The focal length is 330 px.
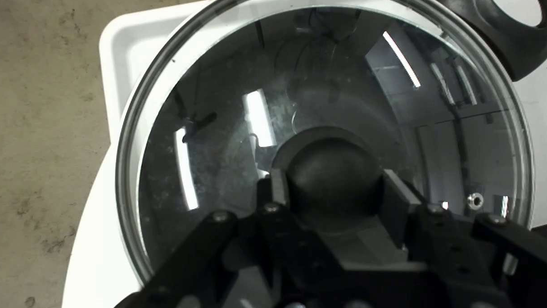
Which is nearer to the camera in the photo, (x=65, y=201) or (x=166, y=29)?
(x=166, y=29)

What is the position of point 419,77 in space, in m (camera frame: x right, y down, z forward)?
(0.093, -0.049, 0.212)

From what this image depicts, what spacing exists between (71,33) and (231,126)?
116.3cm

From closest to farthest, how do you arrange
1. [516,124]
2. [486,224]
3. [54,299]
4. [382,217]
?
[486,224] < [382,217] < [516,124] < [54,299]

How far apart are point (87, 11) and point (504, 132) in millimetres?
1272

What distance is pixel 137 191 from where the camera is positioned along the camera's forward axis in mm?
206

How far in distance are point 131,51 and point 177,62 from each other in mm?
154

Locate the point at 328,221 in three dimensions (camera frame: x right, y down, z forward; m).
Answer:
(0.026, 0.032, 0.156)

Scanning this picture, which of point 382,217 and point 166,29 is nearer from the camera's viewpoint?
point 382,217

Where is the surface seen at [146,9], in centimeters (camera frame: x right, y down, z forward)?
(-42.0, -48.1, 108.9)

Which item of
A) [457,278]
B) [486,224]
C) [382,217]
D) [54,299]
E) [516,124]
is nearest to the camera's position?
[457,278]

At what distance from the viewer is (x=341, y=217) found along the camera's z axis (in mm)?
155

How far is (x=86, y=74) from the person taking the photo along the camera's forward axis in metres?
1.080

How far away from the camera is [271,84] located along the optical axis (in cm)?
21.6

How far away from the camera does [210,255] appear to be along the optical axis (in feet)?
0.328

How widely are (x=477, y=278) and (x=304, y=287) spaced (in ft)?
0.145

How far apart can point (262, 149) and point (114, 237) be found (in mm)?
216

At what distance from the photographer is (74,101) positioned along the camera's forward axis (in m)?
1.073

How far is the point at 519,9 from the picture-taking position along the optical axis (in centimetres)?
21.4

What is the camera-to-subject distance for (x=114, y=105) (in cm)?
30.9

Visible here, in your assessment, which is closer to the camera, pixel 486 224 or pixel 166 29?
pixel 486 224

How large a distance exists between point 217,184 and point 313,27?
11.8cm

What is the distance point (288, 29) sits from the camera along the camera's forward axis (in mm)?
211
